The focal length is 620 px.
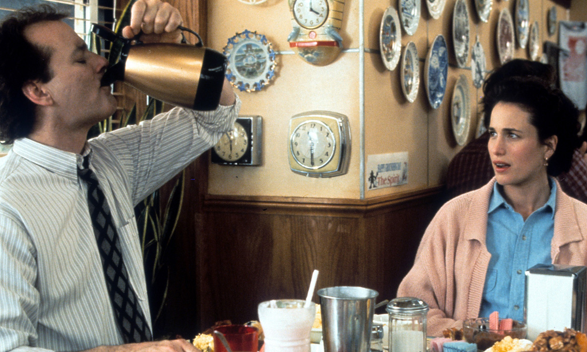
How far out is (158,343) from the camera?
4.48ft

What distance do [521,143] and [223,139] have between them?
1450 mm

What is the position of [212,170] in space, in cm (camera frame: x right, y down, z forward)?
(-41, -3, 317)

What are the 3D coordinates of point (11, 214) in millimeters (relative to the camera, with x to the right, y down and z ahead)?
(-666, 92, 1469)

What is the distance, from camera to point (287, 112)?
9.90ft

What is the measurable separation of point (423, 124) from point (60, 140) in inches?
96.5

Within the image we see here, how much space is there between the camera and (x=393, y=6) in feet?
10.7

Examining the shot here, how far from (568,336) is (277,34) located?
6.86 feet

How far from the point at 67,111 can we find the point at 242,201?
57.0 inches

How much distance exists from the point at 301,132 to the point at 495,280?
120cm

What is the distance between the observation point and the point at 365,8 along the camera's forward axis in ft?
9.53

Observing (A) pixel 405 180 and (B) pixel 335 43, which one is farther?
(A) pixel 405 180

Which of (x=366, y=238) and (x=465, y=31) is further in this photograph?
(x=465, y=31)

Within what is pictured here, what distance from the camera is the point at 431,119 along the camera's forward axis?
3.85 m

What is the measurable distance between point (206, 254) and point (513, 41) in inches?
143

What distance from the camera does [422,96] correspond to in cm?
371

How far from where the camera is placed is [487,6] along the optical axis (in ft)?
15.4

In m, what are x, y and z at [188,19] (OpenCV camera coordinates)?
(-0.52, -0.78, 3.08)

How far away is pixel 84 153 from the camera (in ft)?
5.93

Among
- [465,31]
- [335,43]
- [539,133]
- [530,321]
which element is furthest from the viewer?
[465,31]

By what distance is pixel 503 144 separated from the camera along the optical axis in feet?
7.39

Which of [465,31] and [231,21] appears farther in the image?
[465,31]

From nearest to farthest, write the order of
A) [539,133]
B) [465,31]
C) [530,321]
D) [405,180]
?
1. [530,321]
2. [539,133]
3. [405,180]
4. [465,31]
